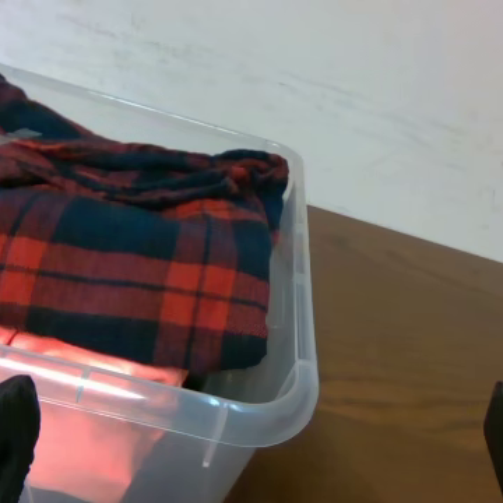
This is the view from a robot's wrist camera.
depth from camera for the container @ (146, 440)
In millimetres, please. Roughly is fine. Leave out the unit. 174
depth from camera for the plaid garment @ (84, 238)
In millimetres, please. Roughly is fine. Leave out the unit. 190
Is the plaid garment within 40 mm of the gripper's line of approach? No.
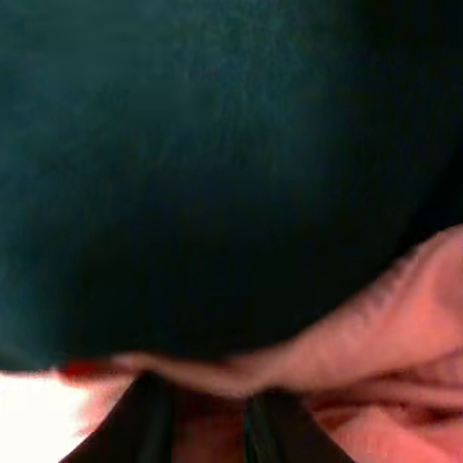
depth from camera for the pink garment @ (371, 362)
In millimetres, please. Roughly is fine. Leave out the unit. 78
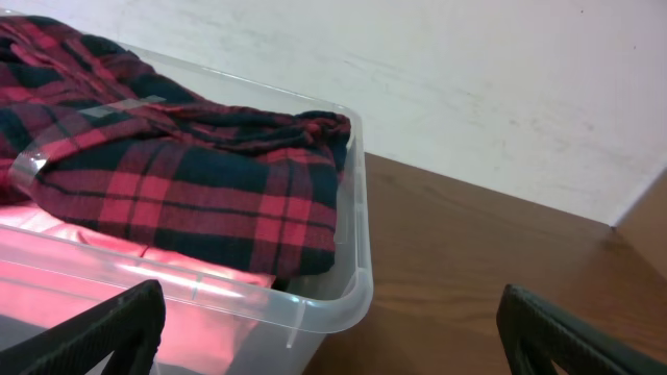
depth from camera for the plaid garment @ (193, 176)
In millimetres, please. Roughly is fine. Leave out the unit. 189
